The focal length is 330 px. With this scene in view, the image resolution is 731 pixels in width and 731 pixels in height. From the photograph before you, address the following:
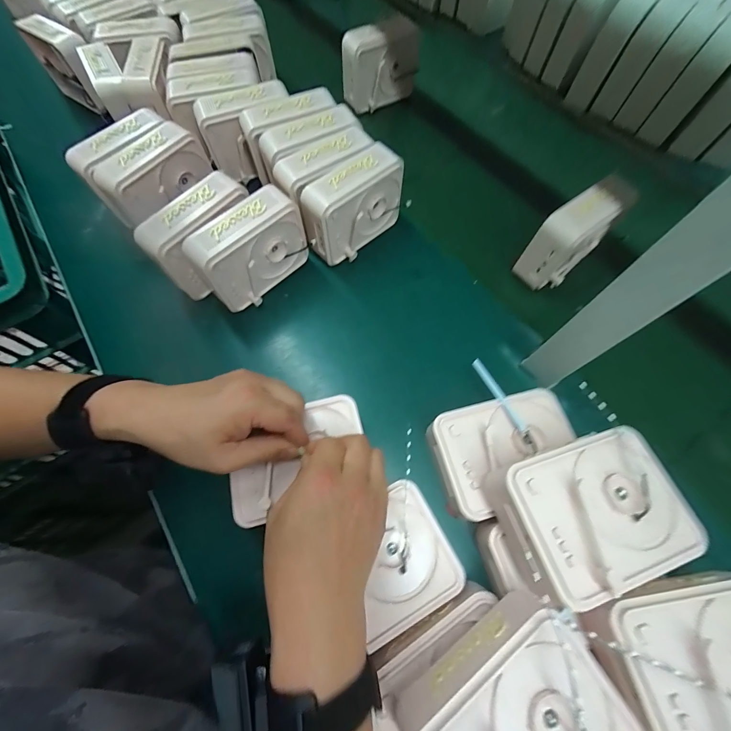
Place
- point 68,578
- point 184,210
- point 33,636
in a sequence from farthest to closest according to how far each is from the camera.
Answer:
point 184,210 → point 68,578 → point 33,636

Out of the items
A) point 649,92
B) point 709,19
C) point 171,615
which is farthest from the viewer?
point 649,92

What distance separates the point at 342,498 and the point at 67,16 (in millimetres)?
854

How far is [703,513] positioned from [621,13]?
672mm

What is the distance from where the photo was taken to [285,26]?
75.4cm

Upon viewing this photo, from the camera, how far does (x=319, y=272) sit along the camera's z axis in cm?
43.2

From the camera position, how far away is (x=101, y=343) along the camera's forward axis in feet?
1.574

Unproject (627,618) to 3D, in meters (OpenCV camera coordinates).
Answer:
(0.175, 0.169, 0.217)

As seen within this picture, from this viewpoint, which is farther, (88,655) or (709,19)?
(709,19)

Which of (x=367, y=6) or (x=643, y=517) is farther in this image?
(x=367, y=6)

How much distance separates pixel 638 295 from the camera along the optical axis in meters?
0.229

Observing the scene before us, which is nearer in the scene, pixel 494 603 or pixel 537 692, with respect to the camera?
pixel 537 692

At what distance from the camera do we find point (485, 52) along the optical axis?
0.665m

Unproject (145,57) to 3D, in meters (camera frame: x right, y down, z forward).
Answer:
(-0.316, -0.443, 0.467)

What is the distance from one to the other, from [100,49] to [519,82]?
706 millimetres

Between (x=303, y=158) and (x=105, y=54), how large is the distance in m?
0.375

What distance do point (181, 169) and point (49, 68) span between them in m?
0.418

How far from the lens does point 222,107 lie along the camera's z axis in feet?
1.344

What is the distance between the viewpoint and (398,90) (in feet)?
1.891

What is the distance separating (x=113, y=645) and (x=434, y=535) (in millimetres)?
235

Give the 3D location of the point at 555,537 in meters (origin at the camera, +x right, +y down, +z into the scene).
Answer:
(0.134, 0.121, 0.229)

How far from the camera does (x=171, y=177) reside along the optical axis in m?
0.402

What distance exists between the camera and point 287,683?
18.0cm
